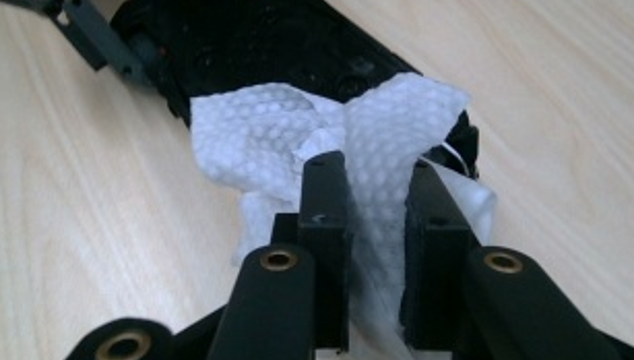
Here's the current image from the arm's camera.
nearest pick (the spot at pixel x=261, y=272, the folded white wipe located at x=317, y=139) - the spot at pixel x=261, y=272
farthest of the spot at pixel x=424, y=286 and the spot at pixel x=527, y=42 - the spot at pixel x=527, y=42
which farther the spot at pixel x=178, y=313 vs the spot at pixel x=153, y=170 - the spot at pixel x=153, y=170
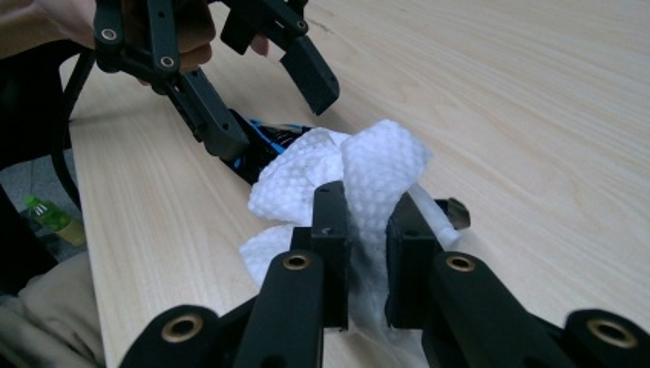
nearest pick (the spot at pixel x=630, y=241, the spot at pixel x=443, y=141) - the spot at pixel x=630, y=241
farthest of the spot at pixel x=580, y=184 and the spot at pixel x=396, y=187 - the spot at pixel x=580, y=184
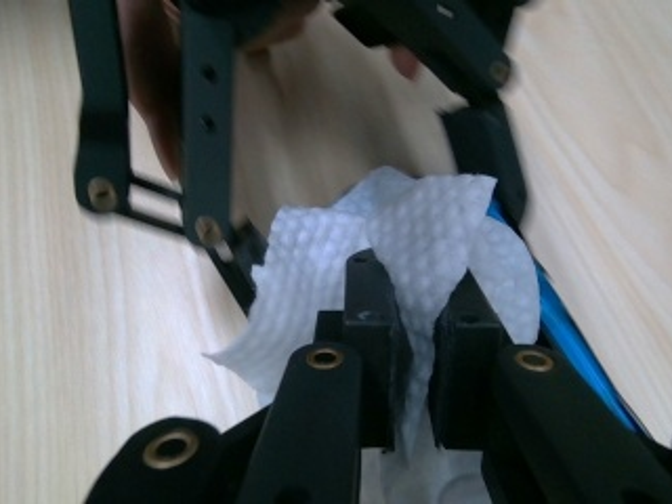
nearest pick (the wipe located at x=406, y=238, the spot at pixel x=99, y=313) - the wipe located at x=406, y=238
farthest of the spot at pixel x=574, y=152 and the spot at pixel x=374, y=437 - the spot at pixel x=574, y=152
